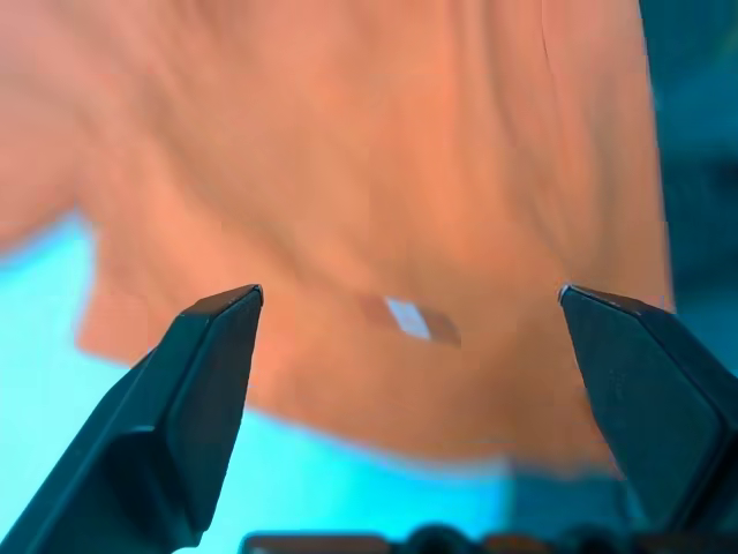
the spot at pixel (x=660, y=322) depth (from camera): 7.7 cm
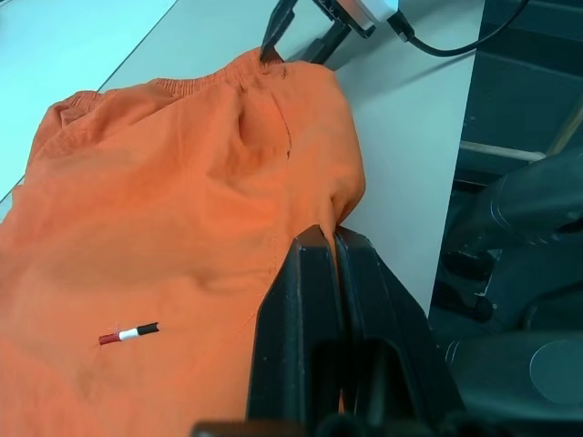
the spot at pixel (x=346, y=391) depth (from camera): 6.4 cm
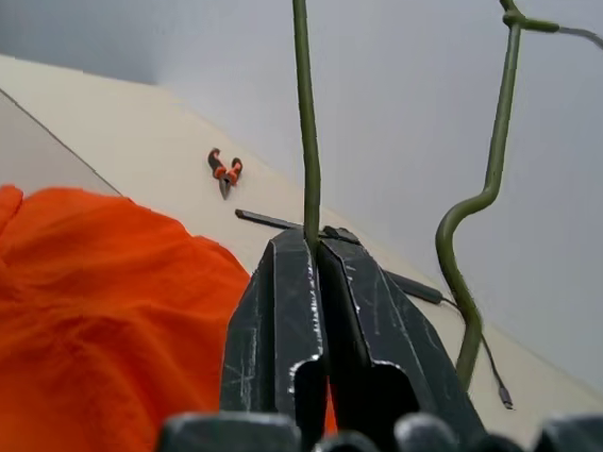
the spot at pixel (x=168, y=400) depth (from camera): 19.6 cm
